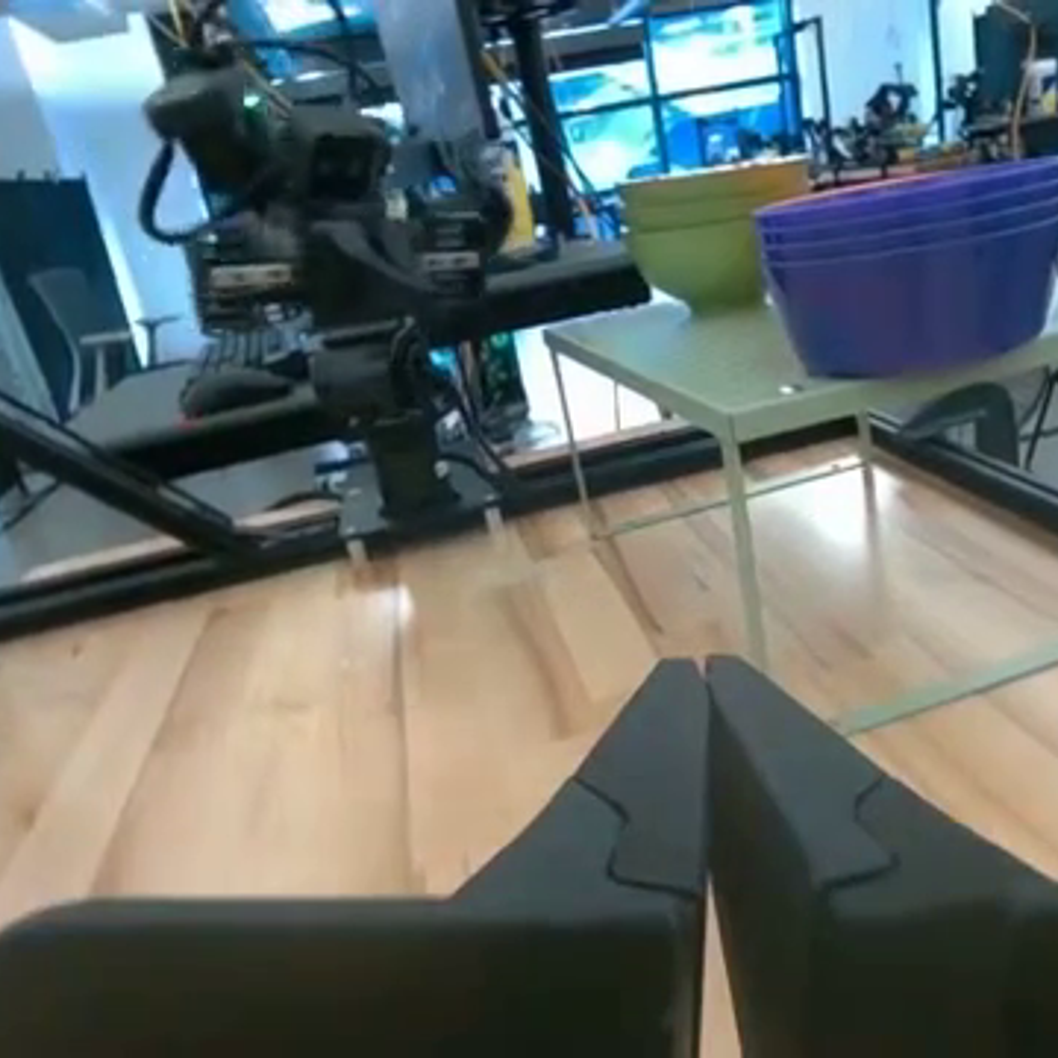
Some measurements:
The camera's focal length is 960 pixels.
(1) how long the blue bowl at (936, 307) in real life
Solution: Approx. 9.7 cm.
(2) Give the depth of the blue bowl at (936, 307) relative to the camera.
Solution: Approx. 33.7 cm.
